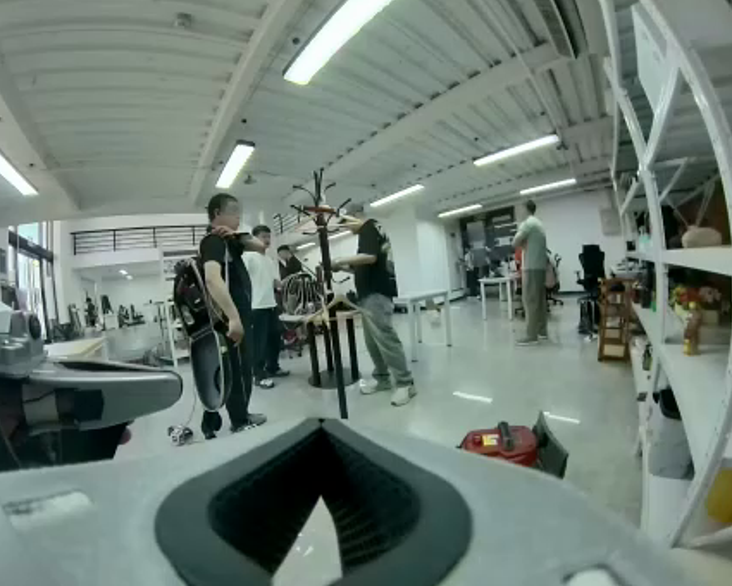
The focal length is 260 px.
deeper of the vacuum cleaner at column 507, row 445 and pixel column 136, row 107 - Pixel column 136, row 107.
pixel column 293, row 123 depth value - 255 centimeters.
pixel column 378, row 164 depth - 405 centimeters.
